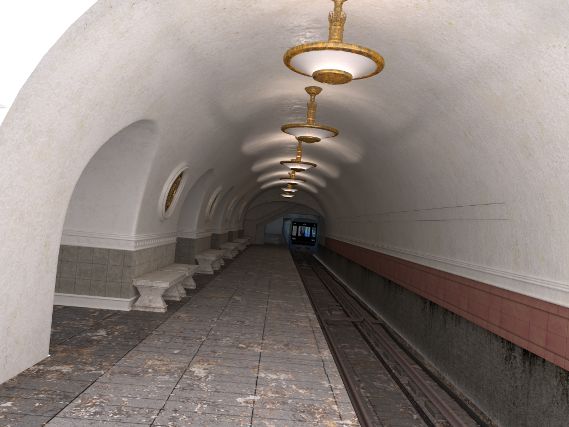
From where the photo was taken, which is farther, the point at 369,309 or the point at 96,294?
the point at 369,309

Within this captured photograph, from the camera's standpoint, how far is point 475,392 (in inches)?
311

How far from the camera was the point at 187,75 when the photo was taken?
618 cm

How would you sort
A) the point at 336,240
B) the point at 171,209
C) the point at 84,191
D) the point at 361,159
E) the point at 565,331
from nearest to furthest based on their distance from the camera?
the point at 565,331 < the point at 84,191 < the point at 171,209 < the point at 361,159 < the point at 336,240

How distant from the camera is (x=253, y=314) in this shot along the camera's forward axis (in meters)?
8.54

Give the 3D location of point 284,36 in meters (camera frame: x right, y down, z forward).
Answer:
(0.00, -2.20, 6.14)

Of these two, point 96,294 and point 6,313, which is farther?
point 96,294

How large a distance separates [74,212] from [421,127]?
5.84 meters

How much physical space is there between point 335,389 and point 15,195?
350 centimetres

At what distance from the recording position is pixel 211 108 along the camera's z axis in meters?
8.13

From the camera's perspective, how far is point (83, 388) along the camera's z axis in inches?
174

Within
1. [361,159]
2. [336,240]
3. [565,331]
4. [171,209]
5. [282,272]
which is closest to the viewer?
[565,331]

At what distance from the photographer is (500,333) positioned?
22.9ft

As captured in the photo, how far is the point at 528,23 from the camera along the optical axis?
14.1 ft

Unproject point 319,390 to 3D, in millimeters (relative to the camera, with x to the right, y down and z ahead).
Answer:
(346, 1762, 4905)

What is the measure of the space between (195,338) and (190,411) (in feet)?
8.15

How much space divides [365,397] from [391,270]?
6.01 m

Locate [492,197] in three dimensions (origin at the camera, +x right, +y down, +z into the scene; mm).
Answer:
(3017, -230, 7164)

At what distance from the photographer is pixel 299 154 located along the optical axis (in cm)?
1337

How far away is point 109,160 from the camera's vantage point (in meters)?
7.70

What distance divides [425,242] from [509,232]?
3.93 m

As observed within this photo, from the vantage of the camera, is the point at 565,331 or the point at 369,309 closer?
the point at 565,331

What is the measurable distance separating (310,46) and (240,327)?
448 cm
